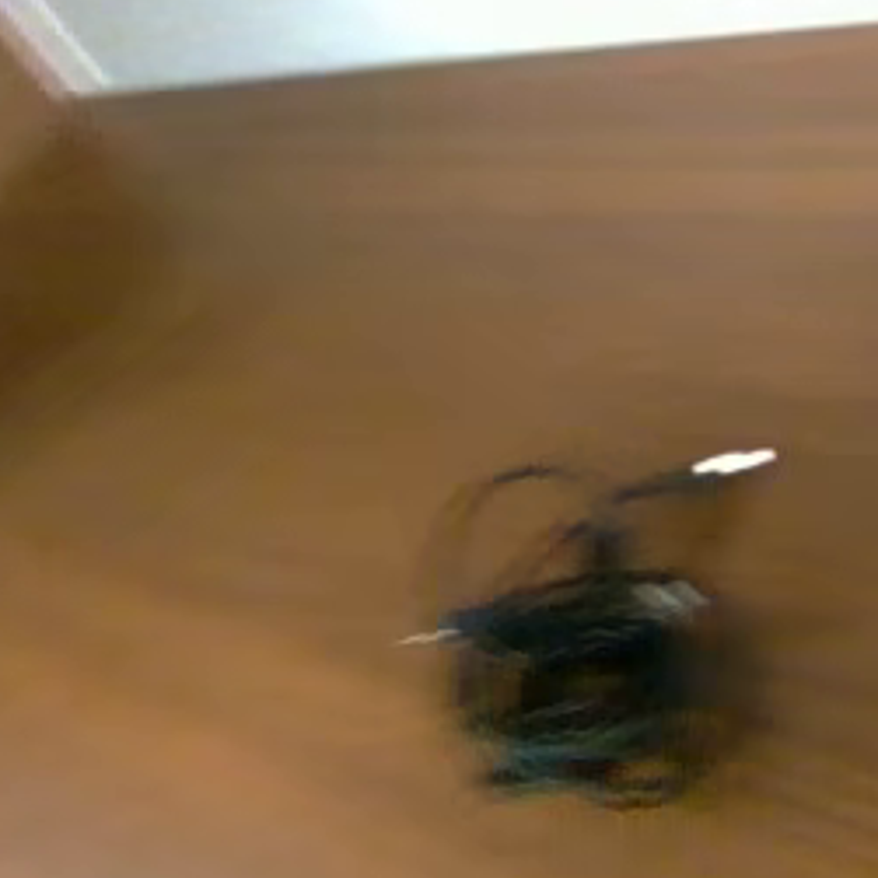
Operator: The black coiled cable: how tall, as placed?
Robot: 2.3 centimetres.
